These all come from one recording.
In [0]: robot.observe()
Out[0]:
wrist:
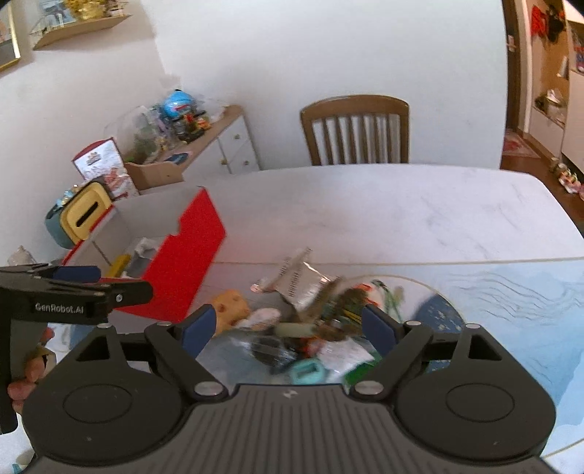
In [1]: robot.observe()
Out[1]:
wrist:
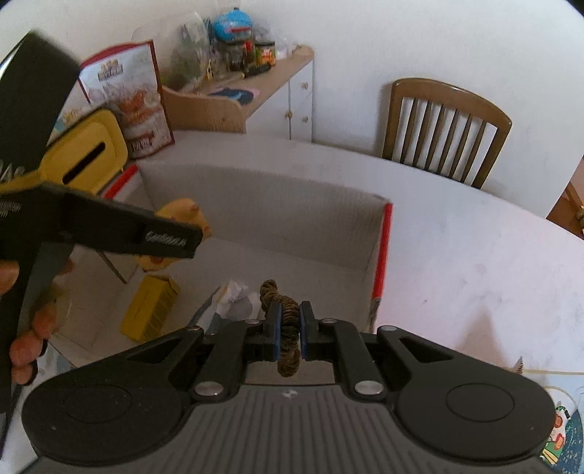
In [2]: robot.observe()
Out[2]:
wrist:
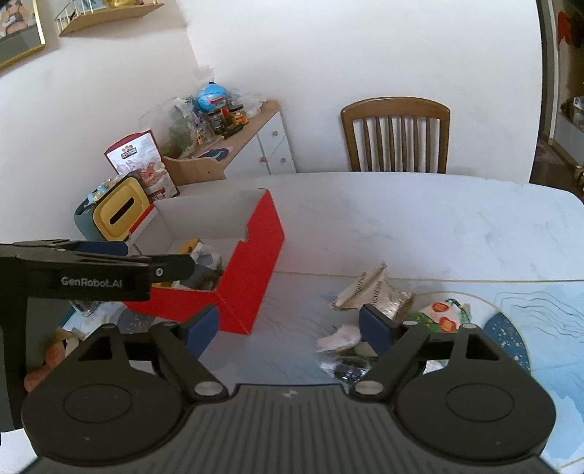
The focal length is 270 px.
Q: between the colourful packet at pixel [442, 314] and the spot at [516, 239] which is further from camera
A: the spot at [516, 239]
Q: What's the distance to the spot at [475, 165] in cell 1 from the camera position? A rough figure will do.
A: 84 cm
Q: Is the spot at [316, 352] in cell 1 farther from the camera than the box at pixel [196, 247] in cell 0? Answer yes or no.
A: no
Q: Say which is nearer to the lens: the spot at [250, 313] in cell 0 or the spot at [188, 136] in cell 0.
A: the spot at [250, 313] in cell 0
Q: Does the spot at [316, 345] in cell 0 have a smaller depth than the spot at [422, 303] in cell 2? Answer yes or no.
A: yes
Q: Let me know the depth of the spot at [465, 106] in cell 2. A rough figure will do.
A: 89 cm
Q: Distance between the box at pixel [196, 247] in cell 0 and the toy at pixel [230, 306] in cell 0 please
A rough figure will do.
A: 14 cm
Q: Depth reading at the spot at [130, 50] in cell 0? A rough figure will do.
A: 83 cm
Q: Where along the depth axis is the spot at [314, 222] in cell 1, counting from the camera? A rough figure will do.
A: 26 cm
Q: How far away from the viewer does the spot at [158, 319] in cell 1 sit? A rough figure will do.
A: 25 cm
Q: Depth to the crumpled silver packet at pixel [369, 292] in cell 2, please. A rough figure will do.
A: 33 cm
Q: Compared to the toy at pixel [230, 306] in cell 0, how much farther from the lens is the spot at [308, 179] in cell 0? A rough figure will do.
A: 26 cm
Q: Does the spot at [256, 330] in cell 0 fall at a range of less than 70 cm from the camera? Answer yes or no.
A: yes
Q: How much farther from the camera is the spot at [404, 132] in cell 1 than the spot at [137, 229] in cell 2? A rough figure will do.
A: 39 cm
